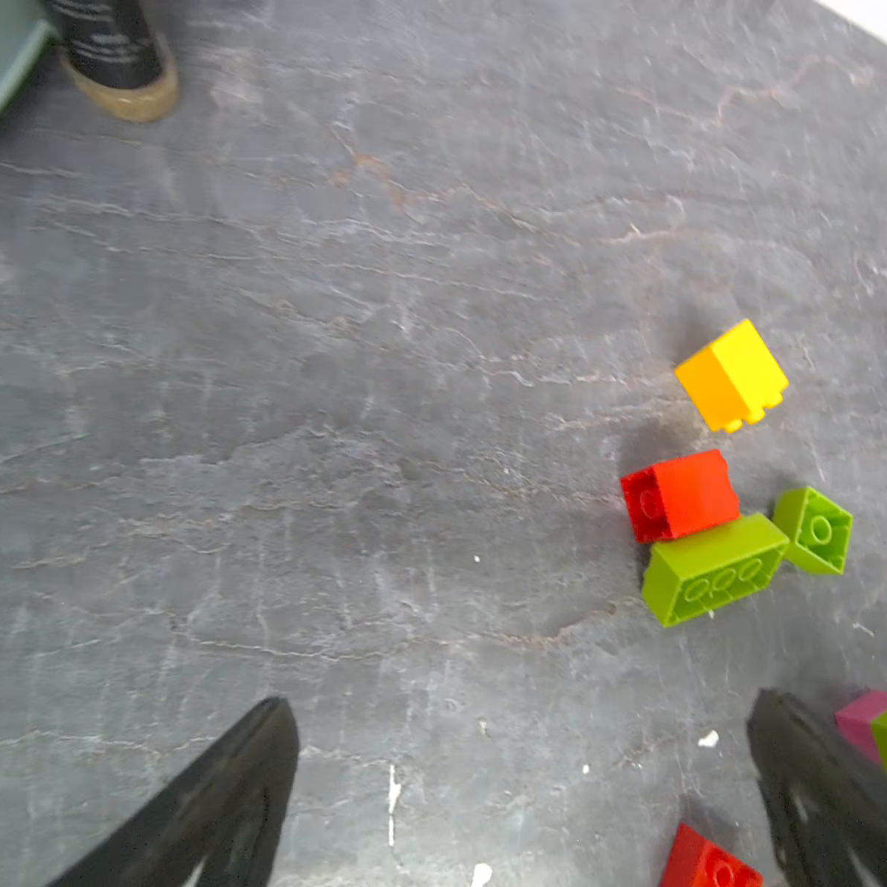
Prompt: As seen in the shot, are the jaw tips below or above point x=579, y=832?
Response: Above.

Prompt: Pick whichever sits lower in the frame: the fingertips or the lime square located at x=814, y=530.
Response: The fingertips.

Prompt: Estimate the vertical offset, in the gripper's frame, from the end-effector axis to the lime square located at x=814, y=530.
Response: 6.9 centimetres down.

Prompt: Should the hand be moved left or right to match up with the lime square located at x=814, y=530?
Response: Right.

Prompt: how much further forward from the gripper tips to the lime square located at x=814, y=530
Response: 15.5 centimetres.

